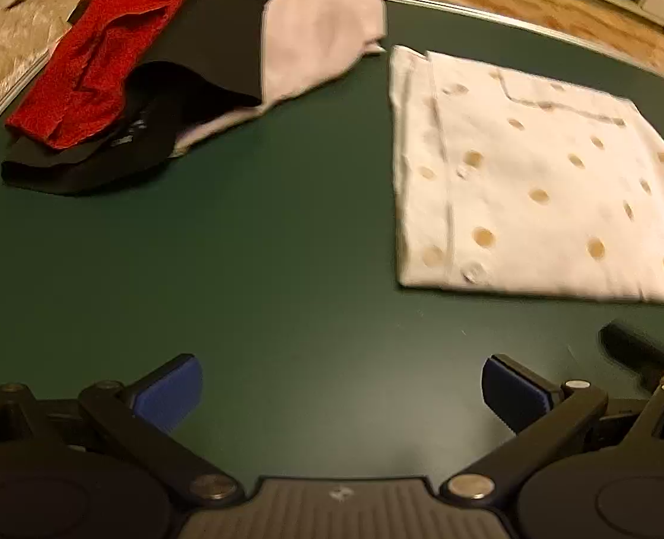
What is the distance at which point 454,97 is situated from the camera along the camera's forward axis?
317mm

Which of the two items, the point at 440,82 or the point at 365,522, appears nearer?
the point at 365,522

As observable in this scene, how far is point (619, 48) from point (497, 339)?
0.591 m

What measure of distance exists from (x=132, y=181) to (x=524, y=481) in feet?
0.964

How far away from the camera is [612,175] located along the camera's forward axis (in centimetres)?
28.2

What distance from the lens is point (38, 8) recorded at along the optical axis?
69.2cm

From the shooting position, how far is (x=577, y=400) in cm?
8.4

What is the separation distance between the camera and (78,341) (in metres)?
0.214

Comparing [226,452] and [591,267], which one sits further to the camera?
[591,267]

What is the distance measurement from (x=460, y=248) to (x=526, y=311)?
0.056 metres

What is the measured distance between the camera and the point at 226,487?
2.41 inches

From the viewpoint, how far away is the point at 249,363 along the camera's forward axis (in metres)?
0.216

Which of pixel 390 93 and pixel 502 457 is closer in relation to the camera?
pixel 502 457

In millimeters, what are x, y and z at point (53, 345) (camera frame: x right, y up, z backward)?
(-158, -45, -210)

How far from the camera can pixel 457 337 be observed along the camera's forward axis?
0.230m

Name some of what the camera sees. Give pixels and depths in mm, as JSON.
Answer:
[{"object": "green table", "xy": [250, 243], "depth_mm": 257}]

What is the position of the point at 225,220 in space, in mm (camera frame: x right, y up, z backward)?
(-66, 30, -265)

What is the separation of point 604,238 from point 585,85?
0.848ft
